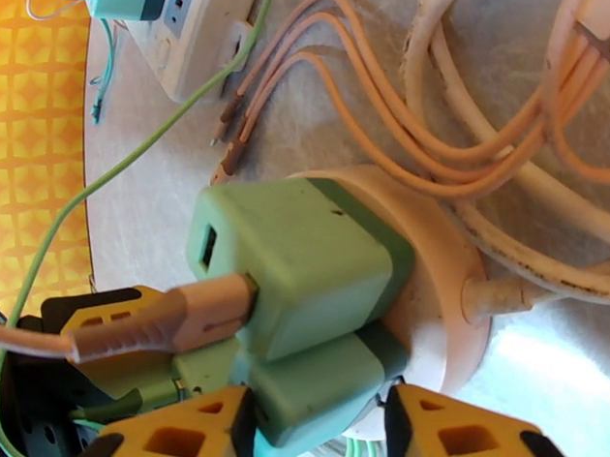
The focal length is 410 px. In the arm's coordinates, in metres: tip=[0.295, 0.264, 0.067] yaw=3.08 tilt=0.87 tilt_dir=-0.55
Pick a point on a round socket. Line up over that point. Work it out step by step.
Round socket: at (447, 284)
Going straight down, the gripper lands at: (329, 387)
Gap right in the image ≈ 0.010 m
Gap up in the image ≈ 0.020 m
Image right, in the arm's axes = (cos(yaw), sin(yaw)) = (cos(3.08), sin(3.08)) = (-0.998, 0.062)
Image up, in the arm's axes = (-sin(yaw), cos(yaw)) = (-0.062, -0.998)
Move = gap right * image right + gap up * image up = 0.010 * (-0.998, 0.062) + 0.020 * (-0.062, -0.998) = (-0.011, -0.019) m
New position = tip + move = (0.295, 0.264) + (-0.011, -0.019) = (0.284, 0.245) m
Distance to move = sqrt((-0.011)^2 + (-0.019)^2) = 0.022 m
Lined up to begin with (within 0.02 m)? 0.022 >= 0.02, so no
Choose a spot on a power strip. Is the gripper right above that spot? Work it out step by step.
Power strip: at (185, 14)
Going straight down, the gripper lands at: (329, 387)
Gap right in the image ≈ -0.134 m
Gap up in the image ≈ 0.128 m
Image right, in the arm's axes = (cos(yaw), sin(yaw)) = (cos(3.08), sin(3.08)) = (-0.998, 0.062)
Image up, in the arm's axes = (-sin(yaw), cos(yaw)) = (-0.062, -0.998)
Move = gap right * image right + gap up * image up = -0.134 * (-0.998, 0.062) + 0.128 * (-0.062, -0.998) = (0.126, -0.136) m
New position = tip + move = (0.295, 0.264) + (0.126, -0.136) = (0.421, 0.128) m
Distance to move = sqrt(0.126^2 + (-0.136)^2) = 0.185 m
Lined up (within 0.02 m)? 0.185 >= 0.02, so no
